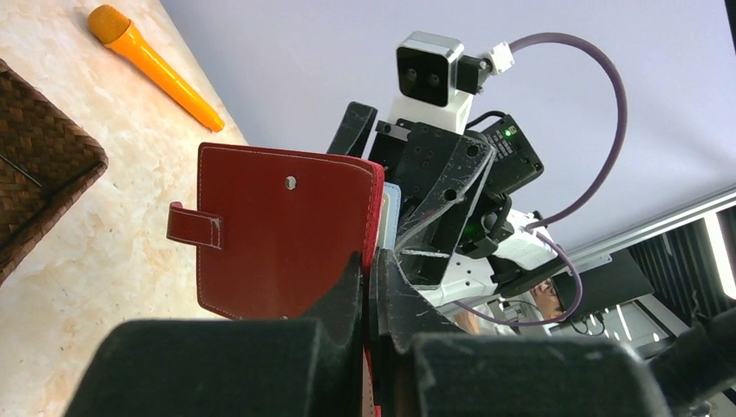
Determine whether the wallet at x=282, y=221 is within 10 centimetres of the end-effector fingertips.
Yes.

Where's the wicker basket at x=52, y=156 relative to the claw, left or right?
Left.

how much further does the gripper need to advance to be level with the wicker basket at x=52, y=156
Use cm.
16.3 centimetres.

